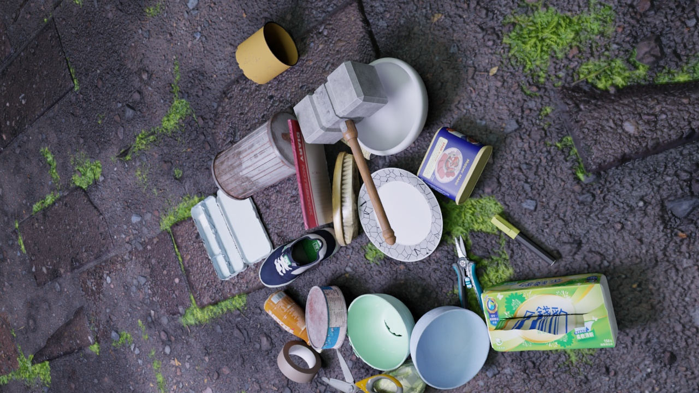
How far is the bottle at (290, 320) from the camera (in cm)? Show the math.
Edges: (265, 300), (311, 345)
Physical span ≈ 14.2 cm
Apparent span = sqrt((311 - 265)^2 + (345 - 300)^2) = 64 px
Focal length ≈ 500 px
Depth = focal length * physical span / apparent span = 500 * 14.2 / 64 = 110.9 cm
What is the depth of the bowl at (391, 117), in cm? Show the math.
Edges: (390, 57), (390, 155)
Physical span ≈ 18.2 cm
Apparent span = 155 - 57 = 98 px
Depth = focal length * physical span / apparent span = 500 * 18.2 / 98 = 92.9 cm
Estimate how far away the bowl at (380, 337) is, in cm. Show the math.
Edges: (380, 293), (380, 370)
Physical span ≈ 15.2 cm
Apparent span = 370 - 293 = 77 px
Depth = focal length * physical span / apparent span = 500 * 15.2 / 77 = 98.7 cm
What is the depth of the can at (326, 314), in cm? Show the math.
Edges: (325, 286), (326, 349)
Physical span ≈ 13.1 cm
Apparent span = sqrt((326 - 325)^2 + (349 - 286)^2) = 63 px
Depth = focal length * physical span / apparent span = 500 * 13.1 / 63 = 104.0 cm
